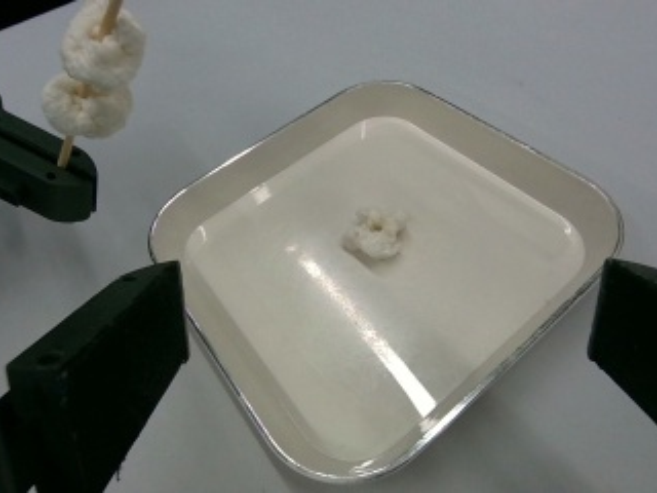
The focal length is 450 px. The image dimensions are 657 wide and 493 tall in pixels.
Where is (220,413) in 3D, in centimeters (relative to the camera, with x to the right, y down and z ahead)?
(-3.8, 6.0, 16.0)

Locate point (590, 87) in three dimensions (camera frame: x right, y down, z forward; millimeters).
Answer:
(137, -83, 227)

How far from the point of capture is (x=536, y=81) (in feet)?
0.780

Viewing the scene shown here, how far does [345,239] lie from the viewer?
0.194 metres

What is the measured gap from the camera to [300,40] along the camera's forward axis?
0.309m

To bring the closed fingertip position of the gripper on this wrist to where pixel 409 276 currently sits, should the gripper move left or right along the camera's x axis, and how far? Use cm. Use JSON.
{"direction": "right", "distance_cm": 1.9}

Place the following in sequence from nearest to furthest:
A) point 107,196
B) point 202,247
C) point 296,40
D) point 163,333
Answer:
point 163,333
point 202,247
point 107,196
point 296,40

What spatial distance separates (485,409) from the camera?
0.143m

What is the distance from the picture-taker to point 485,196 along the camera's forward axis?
193 millimetres

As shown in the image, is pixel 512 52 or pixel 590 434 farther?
pixel 512 52

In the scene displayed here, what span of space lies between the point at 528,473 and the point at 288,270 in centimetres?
11.3

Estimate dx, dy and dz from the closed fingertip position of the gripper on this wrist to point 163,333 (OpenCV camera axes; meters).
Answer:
(-0.043, 0.009, -0.030)

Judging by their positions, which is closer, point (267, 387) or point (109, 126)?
point (109, 126)

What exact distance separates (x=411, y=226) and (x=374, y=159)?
0.157ft

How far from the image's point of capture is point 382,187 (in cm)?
20.8

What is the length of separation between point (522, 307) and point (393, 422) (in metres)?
0.062

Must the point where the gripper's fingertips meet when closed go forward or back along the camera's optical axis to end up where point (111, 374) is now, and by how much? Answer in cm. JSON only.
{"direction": "back", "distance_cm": 4.5}

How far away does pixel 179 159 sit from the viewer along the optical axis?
0.829 ft

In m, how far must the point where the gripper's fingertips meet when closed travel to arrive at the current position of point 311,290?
0.073

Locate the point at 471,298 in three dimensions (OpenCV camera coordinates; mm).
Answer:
(54, 20, 165)

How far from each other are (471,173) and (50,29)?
0.383m

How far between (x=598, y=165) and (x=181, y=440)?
0.671ft

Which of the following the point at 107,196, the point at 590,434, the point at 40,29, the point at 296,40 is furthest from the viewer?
the point at 40,29

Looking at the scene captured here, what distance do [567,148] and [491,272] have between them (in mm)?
81

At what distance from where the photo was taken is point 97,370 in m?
0.064

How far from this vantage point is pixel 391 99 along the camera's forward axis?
0.758 ft

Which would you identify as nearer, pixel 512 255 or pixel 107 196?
pixel 512 255
